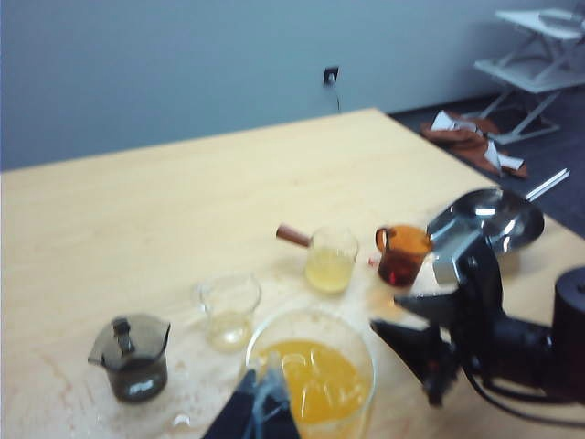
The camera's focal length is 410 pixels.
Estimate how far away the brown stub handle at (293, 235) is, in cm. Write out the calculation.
Real size ≈ 4.4 cm
Opposite edges: (278, 229), (310, 242)
Size in the image = √((310 − 278)² + (242 − 229)²) = 35 px
Distance = focal length × real size / size in the image = 410 × 4.4 / 35 = 51.5 cm
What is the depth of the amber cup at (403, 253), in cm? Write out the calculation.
Real size ≈ 7.7 cm
Opposite edges: (402, 225), (406, 285)
Size in the image = √((406 − 402)² + (285 − 225)²) = 60 px
Distance = focal length × real size / size in the image = 410 × 7.7 / 60 = 52.6 cm
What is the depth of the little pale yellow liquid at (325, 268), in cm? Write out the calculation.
Real size ≈ 5.5 cm
Opposite edges: (306, 264), (350, 275)
Size in the image = √((350 − 306)² + (275 − 264)²) = 45 px
Distance = focal length × real size / size in the image = 410 × 5.5 / 45 = 50.1 cm
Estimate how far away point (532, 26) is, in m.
2.533
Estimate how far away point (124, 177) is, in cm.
64.7
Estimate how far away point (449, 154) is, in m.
2.640
